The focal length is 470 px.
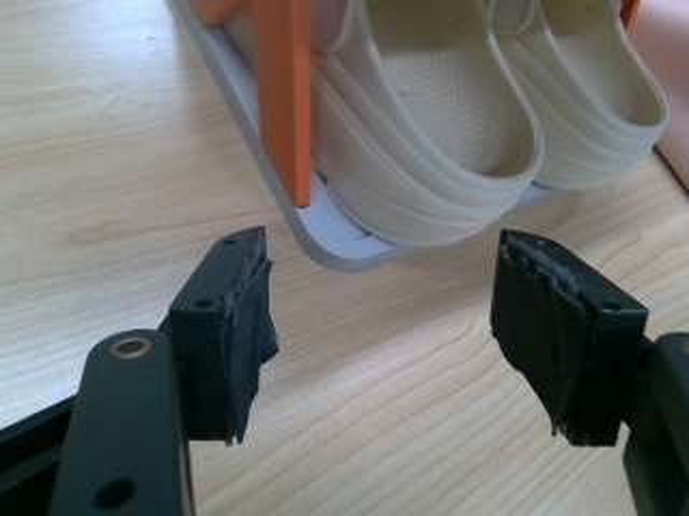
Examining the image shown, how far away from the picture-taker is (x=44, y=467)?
0.196 ft

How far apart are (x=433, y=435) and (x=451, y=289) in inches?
2.73

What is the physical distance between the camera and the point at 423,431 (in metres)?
0.188

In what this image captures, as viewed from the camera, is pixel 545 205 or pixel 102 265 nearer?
pixel 102 265

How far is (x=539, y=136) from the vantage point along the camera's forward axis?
0.198 meters

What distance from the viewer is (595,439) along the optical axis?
7.9 centimetres

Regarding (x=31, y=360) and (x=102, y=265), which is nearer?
(x=31, y=360)

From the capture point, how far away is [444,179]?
0.569 ft

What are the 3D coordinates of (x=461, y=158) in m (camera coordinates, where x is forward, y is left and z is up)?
(0.208, -0.052, 0.044)

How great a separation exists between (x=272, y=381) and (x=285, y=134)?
9.7 centimetres

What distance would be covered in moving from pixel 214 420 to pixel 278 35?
14.5 cm

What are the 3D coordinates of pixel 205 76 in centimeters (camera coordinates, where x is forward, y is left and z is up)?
(22.9, 6.9, 9.0)

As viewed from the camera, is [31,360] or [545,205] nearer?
[31,360]

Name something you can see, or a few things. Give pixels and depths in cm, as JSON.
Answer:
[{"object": "orange post", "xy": [285, 97], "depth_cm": 18.0}]

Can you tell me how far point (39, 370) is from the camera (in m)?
0.148

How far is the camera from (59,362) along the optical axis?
0.498 ft

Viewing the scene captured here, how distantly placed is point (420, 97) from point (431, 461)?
0.517 feet

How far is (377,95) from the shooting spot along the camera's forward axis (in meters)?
0.176
